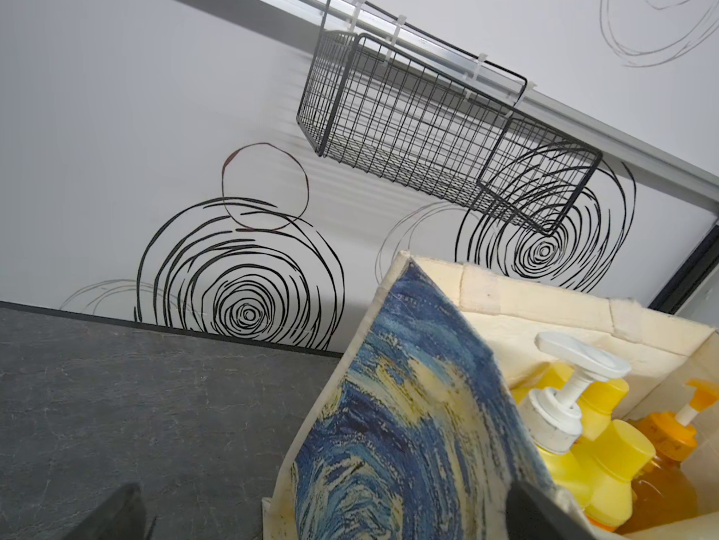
- What is the separation between the fingertips and the white pump?
a. 0.980 meters
b. 0.578 meters
c. 0.201 meters
d. 0.341 meters
- c.
- Give the along-axis distance from the fingertip plane to the yellow pump bottle near x=664, y=491.
a. 0.277 meters
b. 0.142 meters
c. 0.037 meters
d. 0.073 meters
- b.
- Should the hand be moved left or right to match up with the yellow pump bottle near x=664, y=491?
a. left
b. right
- b.
